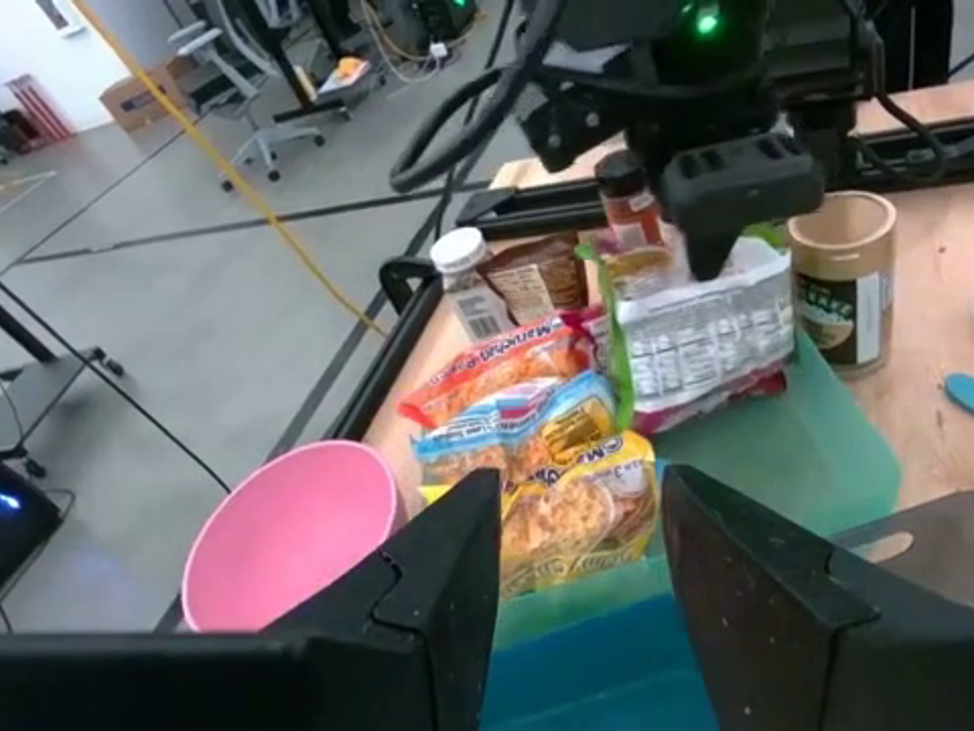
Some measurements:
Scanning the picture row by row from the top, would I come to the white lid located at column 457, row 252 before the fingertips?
Yes
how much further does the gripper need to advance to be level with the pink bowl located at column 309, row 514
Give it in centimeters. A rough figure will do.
Approx. 31 cm
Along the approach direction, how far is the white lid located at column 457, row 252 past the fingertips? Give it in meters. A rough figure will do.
Approx. 0.43 m
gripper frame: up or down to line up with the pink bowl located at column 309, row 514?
Down
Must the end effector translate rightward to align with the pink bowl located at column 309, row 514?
No
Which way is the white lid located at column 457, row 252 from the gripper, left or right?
Left
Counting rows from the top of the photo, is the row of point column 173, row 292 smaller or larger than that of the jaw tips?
Smaller
